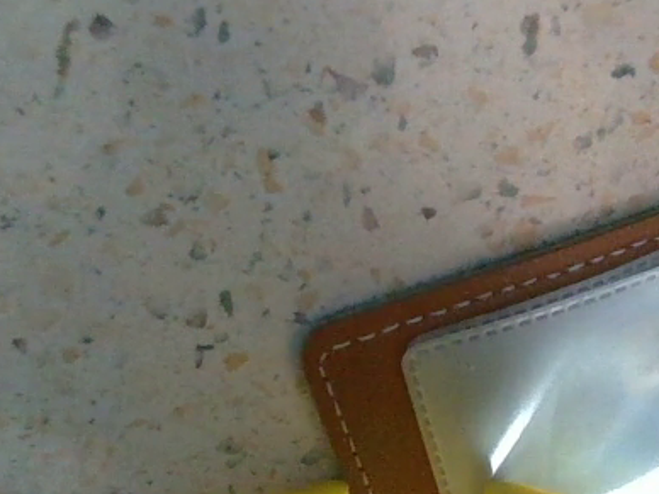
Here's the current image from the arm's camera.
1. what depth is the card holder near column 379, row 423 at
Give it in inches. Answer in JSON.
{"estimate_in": 3.3}
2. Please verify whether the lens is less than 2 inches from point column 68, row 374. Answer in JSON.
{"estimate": false}
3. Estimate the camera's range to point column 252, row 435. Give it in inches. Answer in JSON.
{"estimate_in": 3.4}
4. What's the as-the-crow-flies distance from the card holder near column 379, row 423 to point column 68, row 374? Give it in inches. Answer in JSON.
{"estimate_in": 1.5}
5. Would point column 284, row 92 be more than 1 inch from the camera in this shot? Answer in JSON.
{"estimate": true}
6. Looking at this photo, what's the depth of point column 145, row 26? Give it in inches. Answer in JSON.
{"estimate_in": 2.7}
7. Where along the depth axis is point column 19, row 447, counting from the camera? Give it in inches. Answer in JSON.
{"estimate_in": 3.2}
